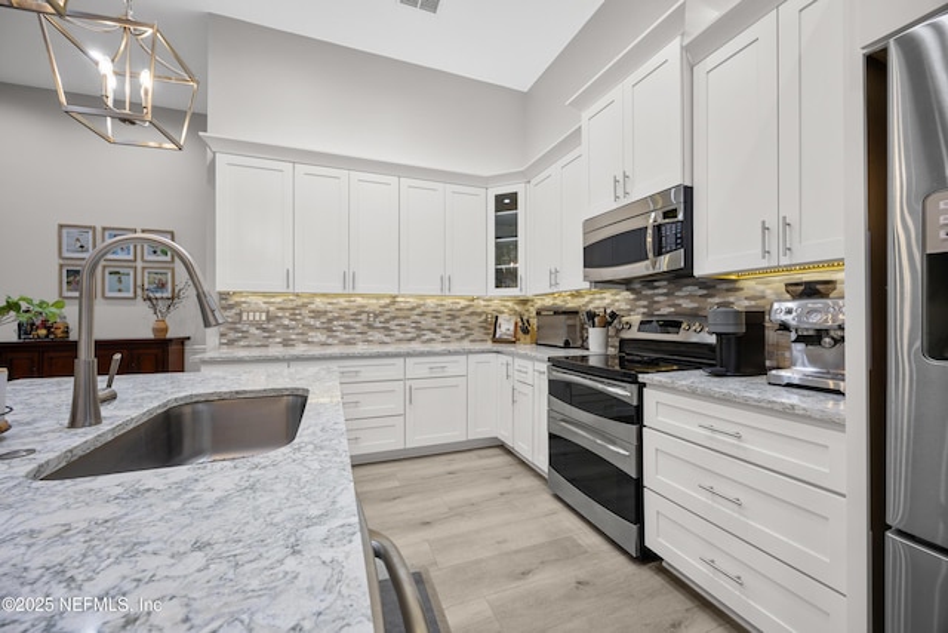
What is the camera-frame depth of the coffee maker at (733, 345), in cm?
190.5
